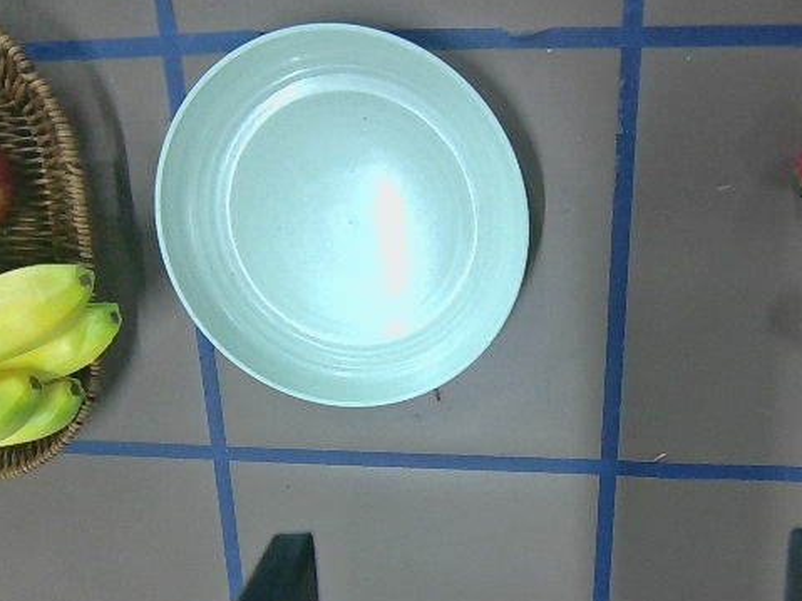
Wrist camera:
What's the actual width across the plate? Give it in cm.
19.3 centimeters.
